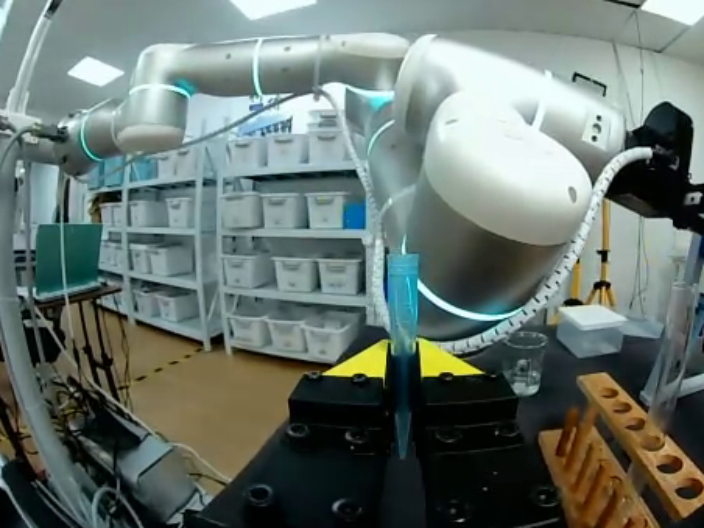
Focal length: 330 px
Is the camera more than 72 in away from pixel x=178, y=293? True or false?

True.

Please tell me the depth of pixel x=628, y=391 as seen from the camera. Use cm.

Estimated at 31.8 cm.

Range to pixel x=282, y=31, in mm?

I'd say 2238 mm.

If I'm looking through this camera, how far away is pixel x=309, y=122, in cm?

I'd say 206.7 cm.

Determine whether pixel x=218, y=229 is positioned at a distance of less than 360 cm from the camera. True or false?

True.

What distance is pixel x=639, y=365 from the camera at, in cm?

The camera is 37.4 cm from pixel x=639, y=365.

